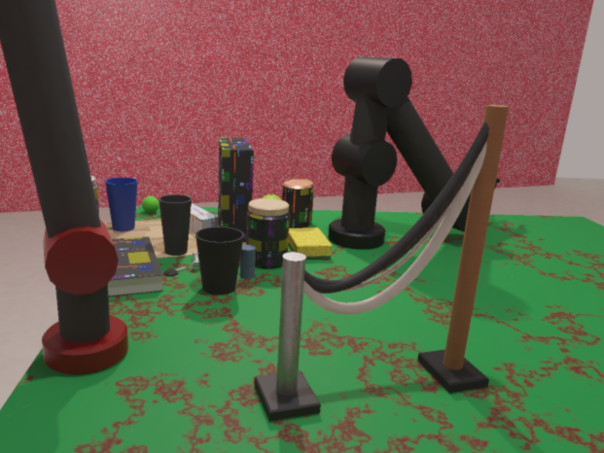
Compare the box at x=234, y=182 with the surface at x=577, y=431: which one is closer to the camera?
The surface at x=577, y=431

By what amount is the surface at x=237, y=198 deeper than the surface at x=146, y=400?
0.501 metres

Give me the depth of the can at x=298, y=202.
1.166 metres

